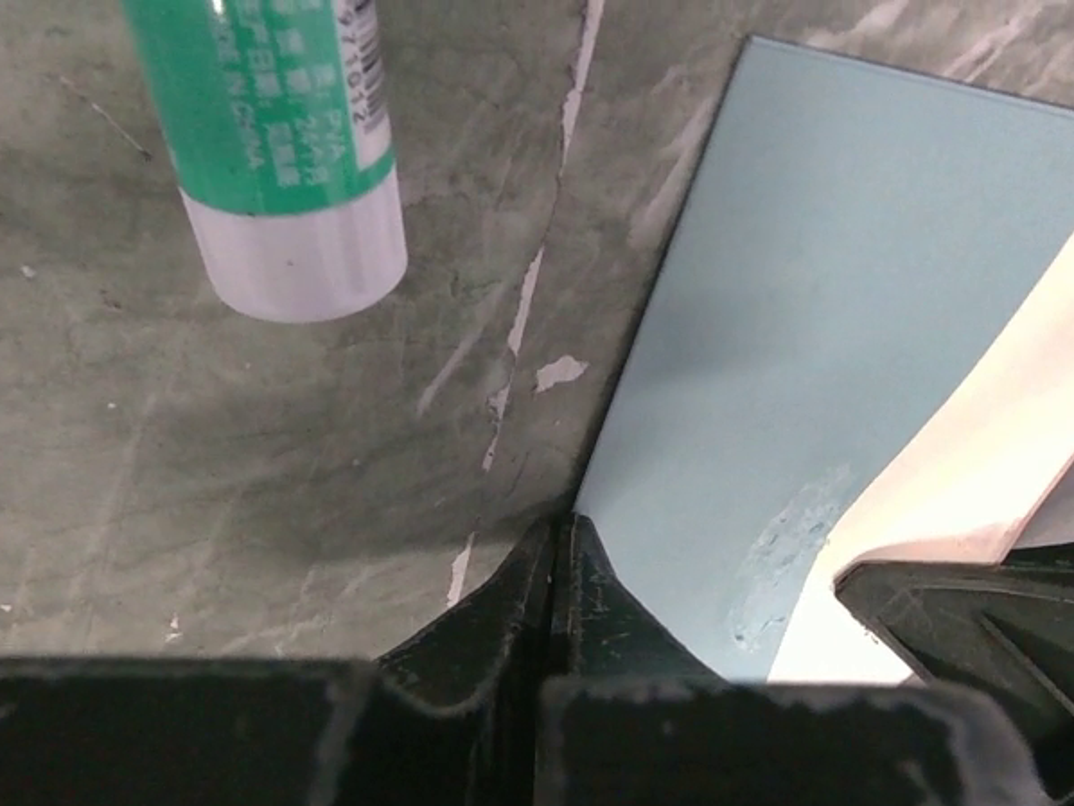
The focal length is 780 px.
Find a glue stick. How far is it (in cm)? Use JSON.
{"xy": [261, 67], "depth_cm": 5.9}
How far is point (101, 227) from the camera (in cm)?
7.9
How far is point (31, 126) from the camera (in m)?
0.070
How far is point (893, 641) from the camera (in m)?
0.220
